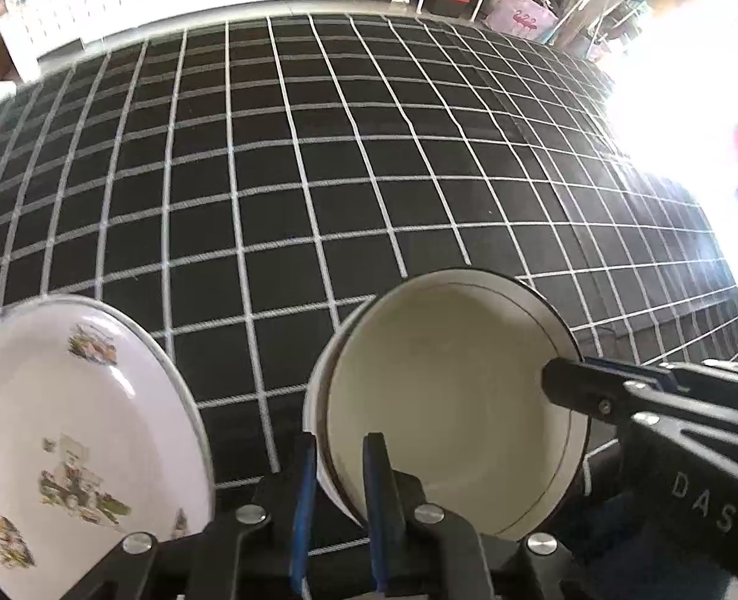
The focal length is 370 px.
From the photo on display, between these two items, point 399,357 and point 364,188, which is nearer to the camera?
point 399,357

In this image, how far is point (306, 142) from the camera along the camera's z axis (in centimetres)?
24.5

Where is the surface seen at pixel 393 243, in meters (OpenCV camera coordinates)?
(0.015, -0.034, 0.224)

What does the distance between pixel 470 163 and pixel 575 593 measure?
0.277 m

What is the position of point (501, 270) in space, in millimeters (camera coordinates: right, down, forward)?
(87, -21, 233)

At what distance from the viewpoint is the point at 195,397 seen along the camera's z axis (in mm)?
167

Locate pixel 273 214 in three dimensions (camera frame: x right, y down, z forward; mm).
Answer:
(-57, -53, 216)

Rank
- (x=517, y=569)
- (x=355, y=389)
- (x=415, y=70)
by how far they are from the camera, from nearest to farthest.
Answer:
1. (x=517, y=569)
2. (x=355, y=389)
3. (x=415, y=70)

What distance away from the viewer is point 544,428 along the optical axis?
0.133 m

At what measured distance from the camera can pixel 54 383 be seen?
0.459 ft

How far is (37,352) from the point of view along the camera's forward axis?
0.136m

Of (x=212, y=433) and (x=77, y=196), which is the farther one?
(x=77, y=196)

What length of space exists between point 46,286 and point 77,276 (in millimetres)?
26

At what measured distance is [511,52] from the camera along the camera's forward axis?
39.0 cm

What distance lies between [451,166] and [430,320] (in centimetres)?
16.9

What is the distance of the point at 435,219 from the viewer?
0.238m

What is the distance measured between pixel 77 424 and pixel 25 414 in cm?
4.0

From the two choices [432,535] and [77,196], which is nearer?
[432,535]

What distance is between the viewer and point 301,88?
0.272 m

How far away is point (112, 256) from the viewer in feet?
0.613

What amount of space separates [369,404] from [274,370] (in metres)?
0.071

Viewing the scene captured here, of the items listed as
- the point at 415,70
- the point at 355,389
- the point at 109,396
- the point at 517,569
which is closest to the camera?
the point at 517,569

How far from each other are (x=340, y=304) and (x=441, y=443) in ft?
0.314
